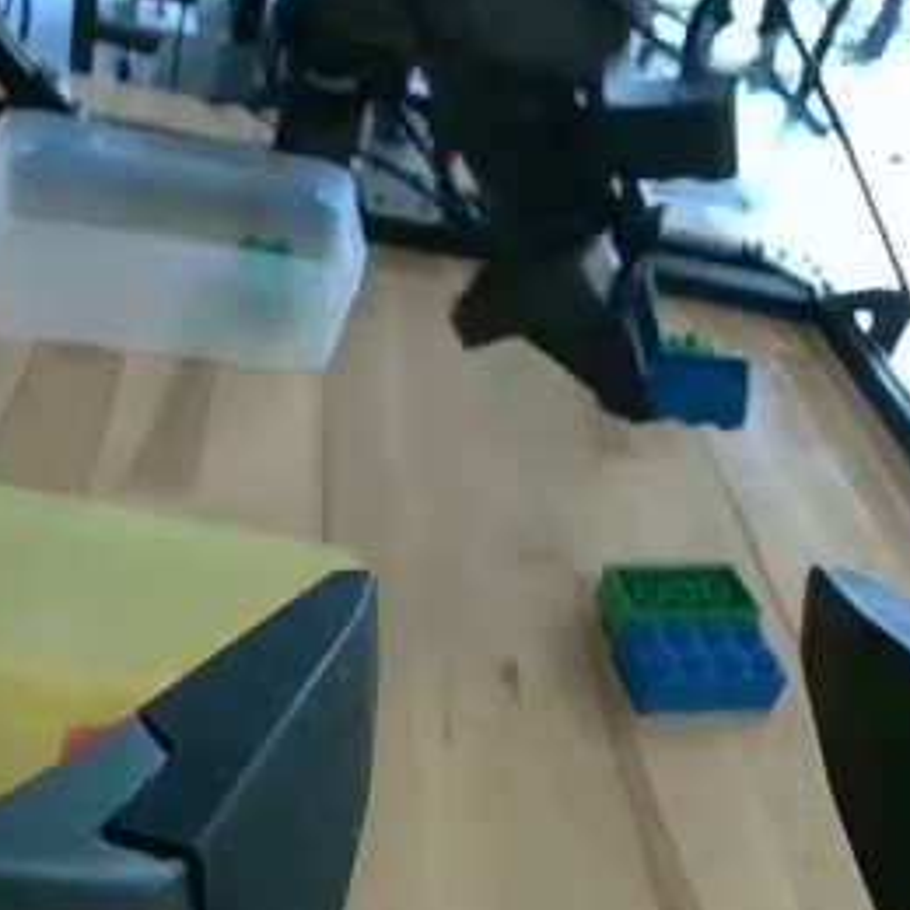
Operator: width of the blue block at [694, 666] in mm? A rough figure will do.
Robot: Just about 35 millimeters.
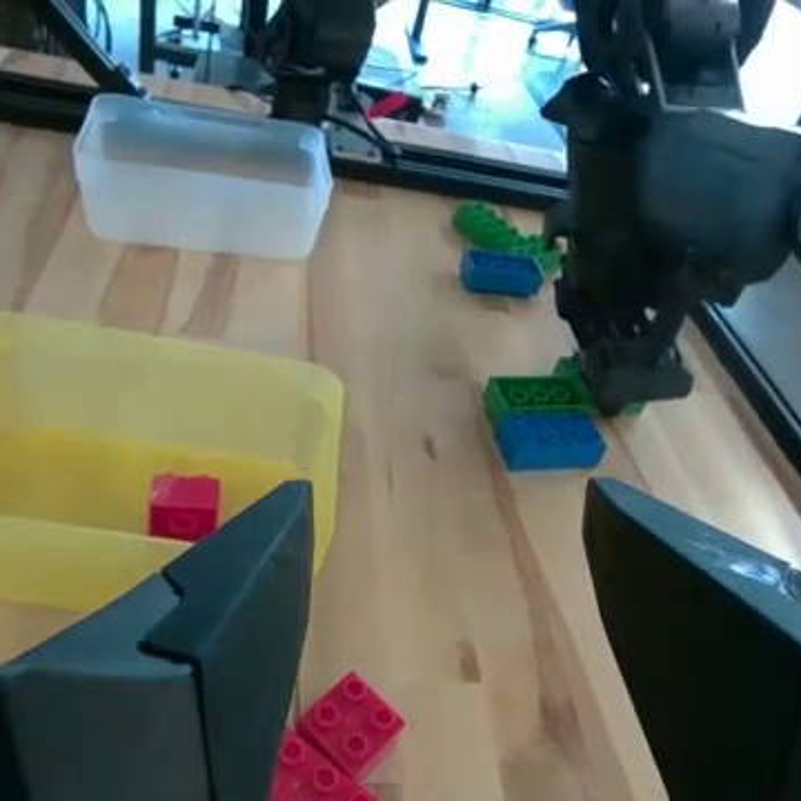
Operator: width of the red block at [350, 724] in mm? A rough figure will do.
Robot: Just about 34 millimeters.
